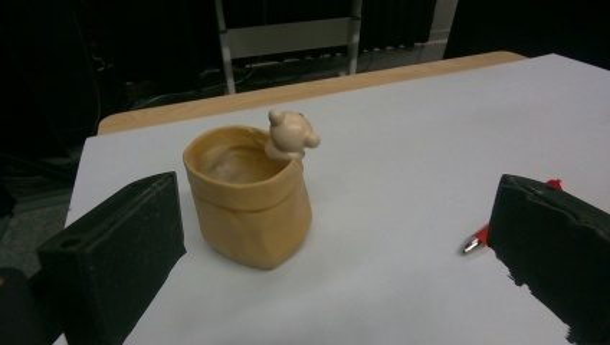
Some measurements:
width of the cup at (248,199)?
0.072 m
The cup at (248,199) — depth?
0.185 m
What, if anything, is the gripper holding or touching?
The gripper is open and isn't holding anything.
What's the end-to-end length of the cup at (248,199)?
0.108 m
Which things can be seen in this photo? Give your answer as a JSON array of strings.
["tan cup with a small animal figure on its rim", "red pen", "table with a white surface", "chair", "black gripper fingers"]
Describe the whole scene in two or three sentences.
A tan, sack-shaped cup with a small cream animal figure on its rim stands on a white-topped table with a light wooden edge. A red pen with a silver tip lies to the right, partly hidden by one of the two dark gripper fingers. Behind the table are a chair and a dark background.
